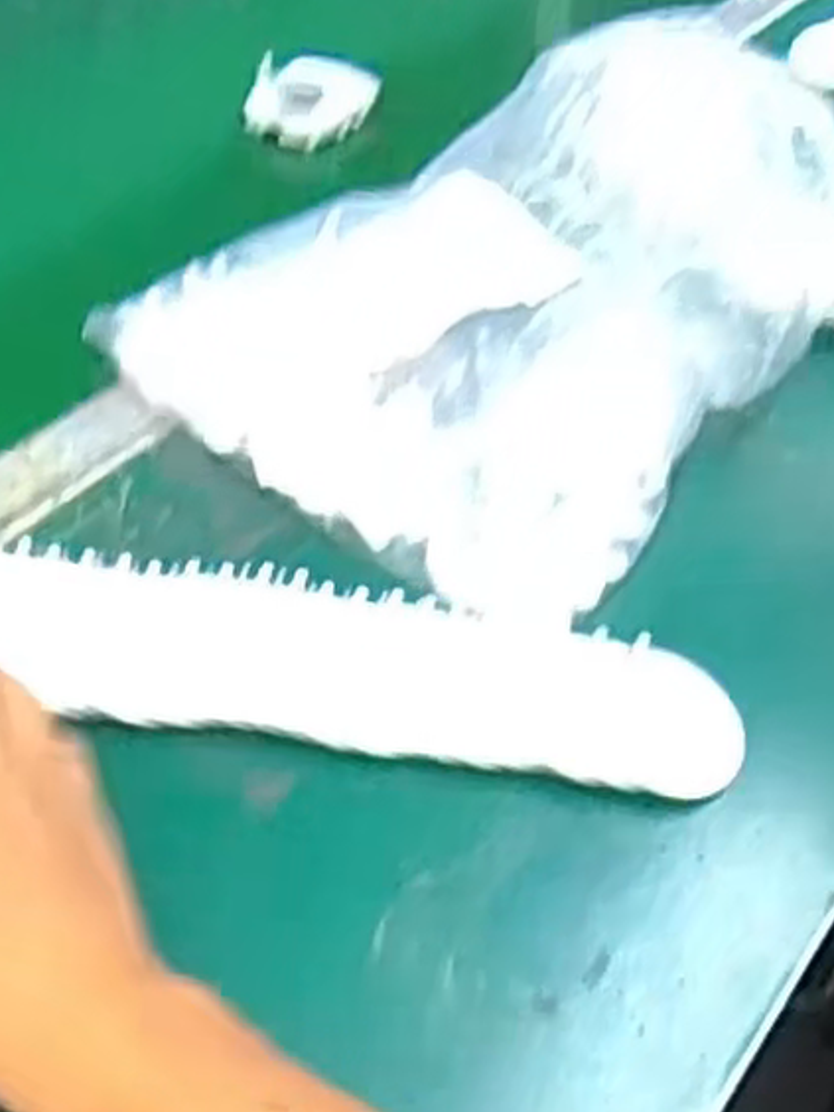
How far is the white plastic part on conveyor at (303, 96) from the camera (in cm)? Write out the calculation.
Edges: (243, 103), (376, 102)
Actual size ≈ 7.8 cm
Size in pixels = √((376 − 243)² + (103 − 102)²) = 133 px
Focal length ≈ 1460 px
Depth = focal length × actual size ÷ size in pixels = 1460 × 7.8 ÷ 133 = 85.6 cm
